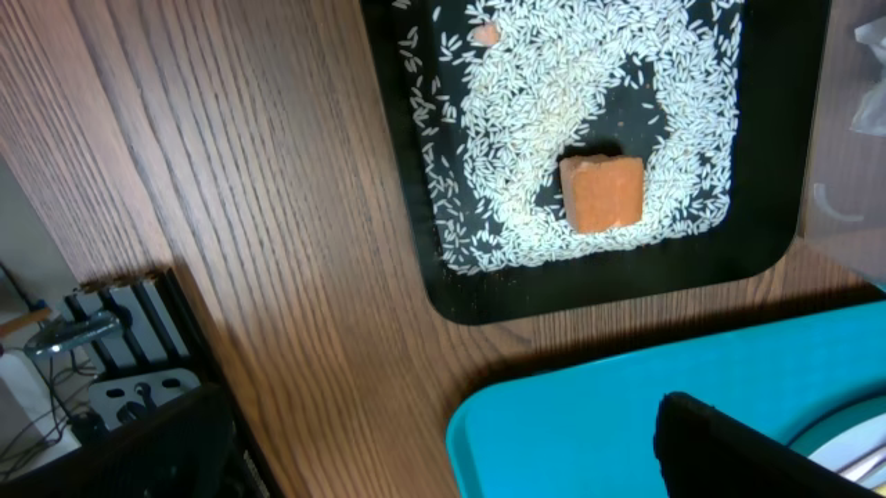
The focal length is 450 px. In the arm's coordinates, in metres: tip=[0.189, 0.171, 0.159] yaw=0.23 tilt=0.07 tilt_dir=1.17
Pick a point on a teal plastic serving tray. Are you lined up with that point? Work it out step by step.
Teal plastic serving tray: pixel (548, 436)
Spot straight below the gripper: (430, 195)
Gap right in the image ≈ 0.086 m
Gap up in the image ≈ -0.181 m
Image right, in the arm's axes = (cos(yaw), sin(yaw)) = (cos(0.23), sin(0.23)) = (0.974, 0.228)
Image up, in the arm's axes = (-sin(yaw), cos(yaw)) = (-0.228, 0.974)
Move = gap right × image right + gap up × image up = 0.086 × (0.974, 0.228) + (-0.181) × (-0.228, 0.974) = (0.125, -0.157) m
New position = tip + move = (0.189, 0.171) + (0.125, -0.157) = (0.314, 0.014) m
Length of the move = √(0.125² + (-0.157)²) = 0.201 m
Lined up (within 0.02 m)? 0.201 ≥ 0.02, so no
